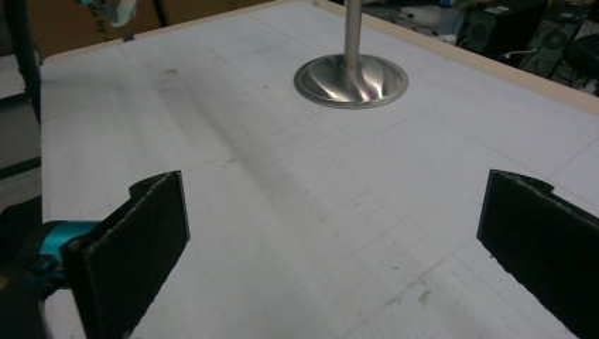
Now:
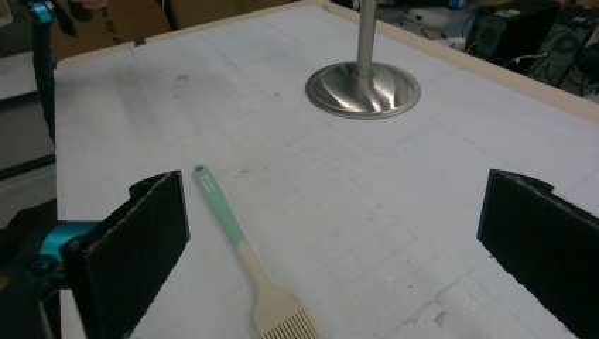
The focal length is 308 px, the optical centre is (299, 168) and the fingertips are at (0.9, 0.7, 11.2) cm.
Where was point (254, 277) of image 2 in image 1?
[240, 262]
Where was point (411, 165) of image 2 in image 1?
[398, 152]
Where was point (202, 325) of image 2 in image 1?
[188, 309]
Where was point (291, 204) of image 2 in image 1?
[278, 191]
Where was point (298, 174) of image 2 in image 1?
[286, 162]
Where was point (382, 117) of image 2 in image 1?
[370, 106]
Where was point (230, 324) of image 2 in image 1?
[217, 307]
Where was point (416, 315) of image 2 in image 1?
[401, 295]
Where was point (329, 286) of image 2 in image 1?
[316, 268]
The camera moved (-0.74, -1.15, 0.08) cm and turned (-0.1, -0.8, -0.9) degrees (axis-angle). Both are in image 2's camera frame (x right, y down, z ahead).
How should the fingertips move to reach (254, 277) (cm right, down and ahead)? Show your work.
In image 1: (240, 262)
Lens distortion: small
Without the rotation = (240, 262) rotated by (0.1, 0.8, 0.9) degrees = (243, 260)
Shift in y = 260 − 277 = -17 px
Pixels from centre = 260 − 168 = 92 px
Depth = (focal length × move down − pixels from centre × move ahead) ÷ shift = (308 × (-1.15) − 92 × 0.08) ÷ (-17) = (-354.2 − 7.36) ÷ (-17) = -361.56 ÷ (-17) = 21.3 cm
Right of the camera = (x − centre x) × depth ÷ focal length = (254 − 299) × 21.3 ÷ 308 = -3.1 cm
Down from the camera = (y − centre y) × depth ÷ focal length = (277 − 168) × 21.3 ÷ 308 = 7.5 cm
Offset = (right, down, depth) − fingertips = (-3.1, 7.5, 21.3) − (0.9, 0.7, 11.2) = (-4.0, 6.8, 10.1) cm
Is that point where the fingertips would close? no
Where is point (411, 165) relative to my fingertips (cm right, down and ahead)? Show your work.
In image 1: (398, 152)
Lens distortion: small
Without the rotation = (398, 152) rotated by (0.1, 0.8, 0.9) degrees = (403, 153)
Shift in y = 153 − 165 = -12 px
Pixels from centre = 153 − 168 = -15 px
Depth = (focal length × move down − pixels from centre × move ahead) ÷ shift = (308 × (-1.15) − (-15) × 0.08) ÷ (-12) = (-354.2 − (-1.2)) ÷ (-12) = -353 ÷ (-12) = 29.4 cm
Right of the camera = (x − centre x) × depth ÷ focal length = (411 − 299) × 29.4 ÷ 308 = 10.7 cm
Down from the camera = (y − centre y) × depth ÷ focal length = (165 − 168) × 29.4 ÷ 308 = -0.3 cm
Offset = (right, down, depth) − fingertips = (10.7, -0.3, 29.4) − (0.9, 0.7, 11.2) = (9.8, -1.0, 18.2) cm
Is that point where the fingertips would close? no
